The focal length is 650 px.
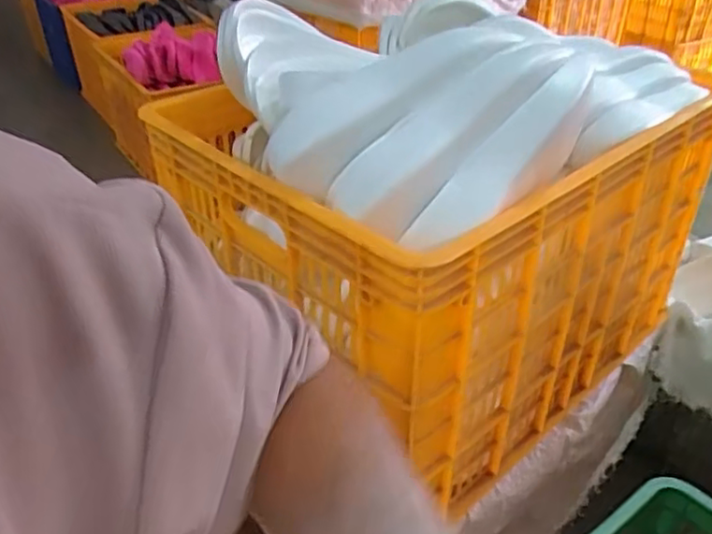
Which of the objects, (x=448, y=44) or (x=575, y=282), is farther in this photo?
(x=575, y=282)

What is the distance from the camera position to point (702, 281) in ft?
4.143

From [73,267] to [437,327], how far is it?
0.407 meters

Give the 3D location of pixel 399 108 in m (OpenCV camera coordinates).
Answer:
(0.041, -0.150, 0.606)

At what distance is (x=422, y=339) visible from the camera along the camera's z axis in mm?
568

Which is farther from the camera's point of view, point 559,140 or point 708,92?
point 708,92

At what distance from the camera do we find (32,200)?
0.605 ft

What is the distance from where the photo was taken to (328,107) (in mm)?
618

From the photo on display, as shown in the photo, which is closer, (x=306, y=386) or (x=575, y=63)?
(x=306, y=386)

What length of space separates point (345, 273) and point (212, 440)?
1.121 ft

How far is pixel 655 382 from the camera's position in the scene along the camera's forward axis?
44.07 inches

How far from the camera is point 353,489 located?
30.8cm

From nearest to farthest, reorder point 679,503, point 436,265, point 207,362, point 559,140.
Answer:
point 207,362 < point 436,265 < point 559,140 < point 679,503

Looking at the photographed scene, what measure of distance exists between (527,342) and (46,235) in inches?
23.84

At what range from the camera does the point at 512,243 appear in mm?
569

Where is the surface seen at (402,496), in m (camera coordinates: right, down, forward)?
(0.022, 0.106, 0.299)

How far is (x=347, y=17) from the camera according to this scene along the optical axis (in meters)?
1.498

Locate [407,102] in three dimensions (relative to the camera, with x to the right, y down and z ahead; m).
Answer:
(0.049, -0.155, 0.604)

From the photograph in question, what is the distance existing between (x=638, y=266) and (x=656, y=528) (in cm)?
35.3

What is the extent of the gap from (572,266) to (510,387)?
155mm

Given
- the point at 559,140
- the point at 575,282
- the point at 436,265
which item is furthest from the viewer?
the point at 575,282

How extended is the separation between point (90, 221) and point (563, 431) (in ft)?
2.602

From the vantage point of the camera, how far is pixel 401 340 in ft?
1.871
